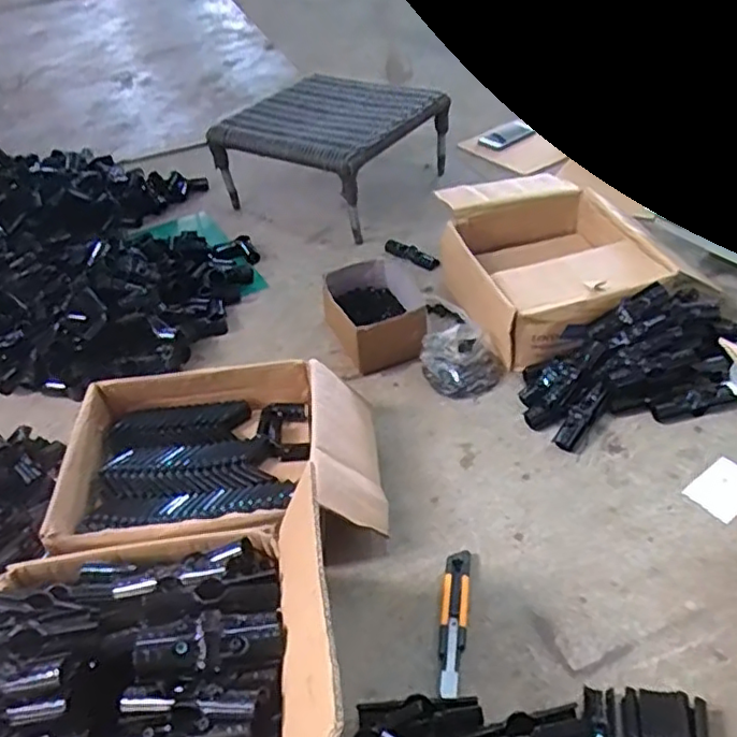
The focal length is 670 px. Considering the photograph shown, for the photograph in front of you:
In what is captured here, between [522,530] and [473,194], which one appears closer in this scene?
[522,530]

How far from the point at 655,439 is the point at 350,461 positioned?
45.4 centimetres

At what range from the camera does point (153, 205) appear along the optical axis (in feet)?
5.42

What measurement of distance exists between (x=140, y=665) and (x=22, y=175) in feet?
4.52

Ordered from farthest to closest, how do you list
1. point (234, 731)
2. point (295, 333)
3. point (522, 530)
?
point (295, 333) → point (522, 530) → point (234, 731)

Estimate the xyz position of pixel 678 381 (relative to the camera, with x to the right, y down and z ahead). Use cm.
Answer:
(47.5, 2.1, 102.7)

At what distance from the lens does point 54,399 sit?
116.8 centimetres

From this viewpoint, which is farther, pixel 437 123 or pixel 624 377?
pixel 437 123

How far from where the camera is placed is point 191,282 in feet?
4.41

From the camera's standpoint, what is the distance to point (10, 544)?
2.789 ft

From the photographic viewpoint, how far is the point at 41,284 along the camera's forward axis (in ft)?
4.31

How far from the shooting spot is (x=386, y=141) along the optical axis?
1.42m

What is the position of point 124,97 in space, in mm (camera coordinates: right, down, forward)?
(-892, -990, 2447)

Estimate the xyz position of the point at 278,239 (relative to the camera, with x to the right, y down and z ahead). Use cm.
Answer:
(-20.4, -29.4, 152.4)

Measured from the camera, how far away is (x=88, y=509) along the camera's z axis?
0.90 meters

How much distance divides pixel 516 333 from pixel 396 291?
1.033 ft

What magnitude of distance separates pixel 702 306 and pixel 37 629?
3.319ft

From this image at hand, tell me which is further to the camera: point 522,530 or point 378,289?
point 378,289

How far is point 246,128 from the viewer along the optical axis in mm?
1501

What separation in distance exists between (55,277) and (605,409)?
39.50 inches

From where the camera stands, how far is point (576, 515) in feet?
2.97

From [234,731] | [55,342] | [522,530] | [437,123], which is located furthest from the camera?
[437,123]

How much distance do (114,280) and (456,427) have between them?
67.0cm
